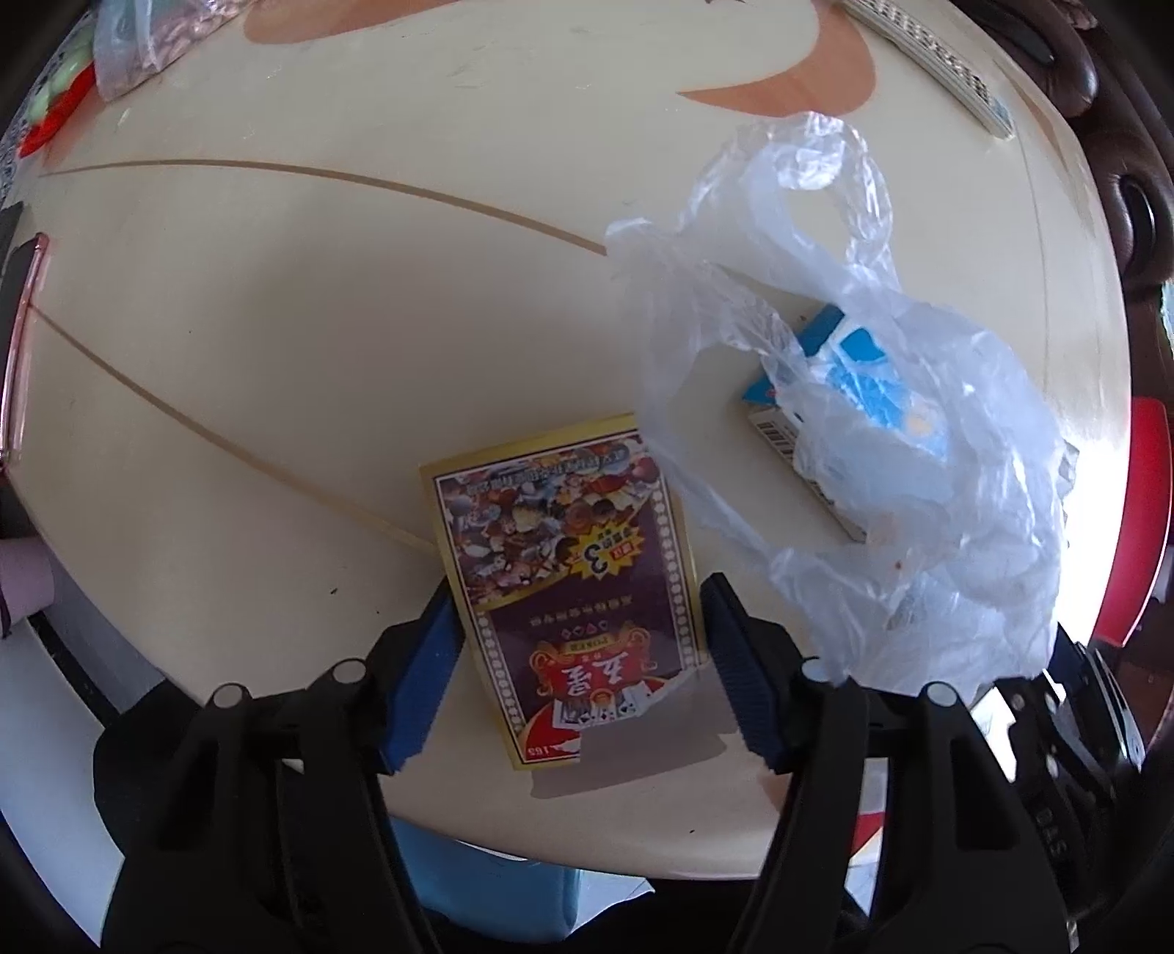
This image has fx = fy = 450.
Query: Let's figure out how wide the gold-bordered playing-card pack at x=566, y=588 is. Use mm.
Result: 57
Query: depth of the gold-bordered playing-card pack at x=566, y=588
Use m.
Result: 0.103
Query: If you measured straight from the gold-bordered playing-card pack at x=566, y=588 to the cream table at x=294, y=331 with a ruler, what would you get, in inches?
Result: 4.5
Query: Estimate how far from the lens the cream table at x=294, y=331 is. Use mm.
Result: 116
